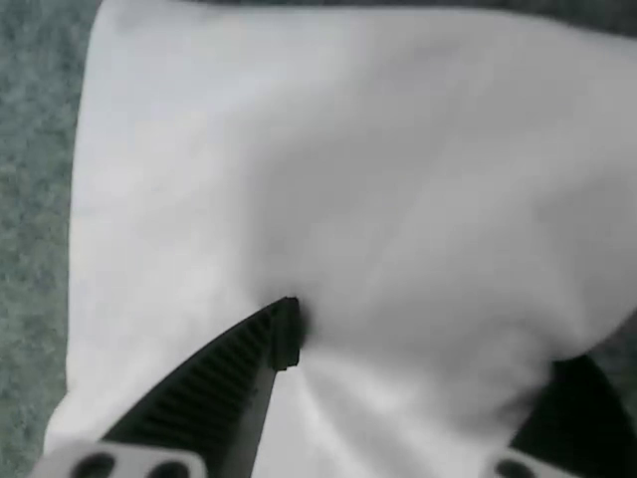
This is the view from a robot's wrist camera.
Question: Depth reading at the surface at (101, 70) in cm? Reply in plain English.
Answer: It's 13.2 centimetres away.

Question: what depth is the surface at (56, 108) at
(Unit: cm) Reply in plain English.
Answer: It's 14.0 centimetres away.

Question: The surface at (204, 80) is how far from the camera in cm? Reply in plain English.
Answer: Looks like 12.3 centimetres.

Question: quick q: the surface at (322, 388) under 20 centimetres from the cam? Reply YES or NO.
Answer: YES.

